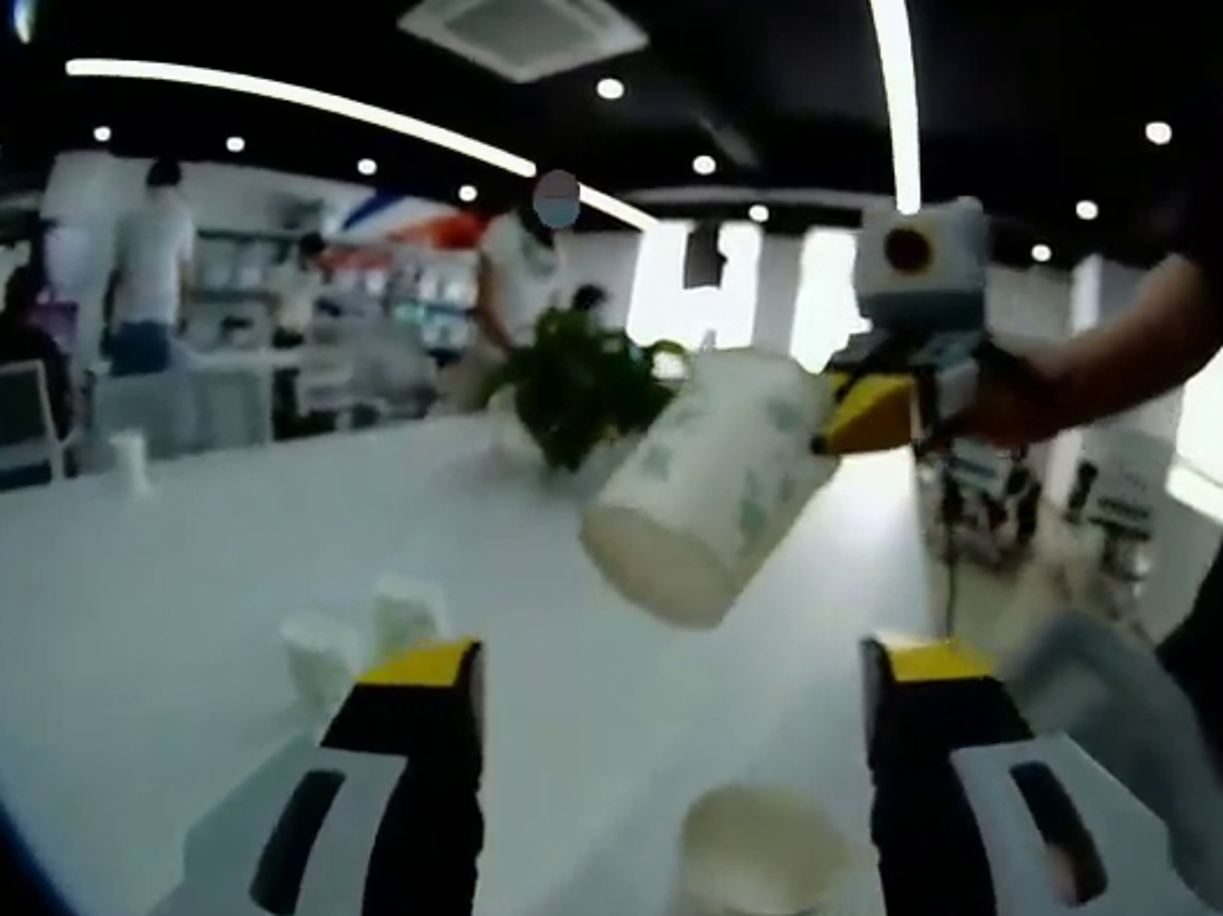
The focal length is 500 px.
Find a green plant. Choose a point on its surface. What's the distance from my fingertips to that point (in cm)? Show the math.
Where the fingertips would meet: pixel (651, 623), depth: about 12.4 cm
Green plant: pixel (588, 385), depth: about 73.4 cm
Ahead = object depth - fingertip depth = 73.4 - 12.4 = 61.0 cm
Right of the fingertips: about -10.6 cm
Down from the fingertips: about -11.9 cm
Distance = sqrt(ahead^2 + right^2 + down^2) = sqrt(61.0^2 + (-10.6)^2 + (-11.9)^2) = 63.0 cm
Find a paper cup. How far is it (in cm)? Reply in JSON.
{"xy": [686, 523], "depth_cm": 14.0}
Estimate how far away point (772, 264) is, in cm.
533.5
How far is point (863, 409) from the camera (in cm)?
16.7
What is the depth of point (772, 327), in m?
5.380
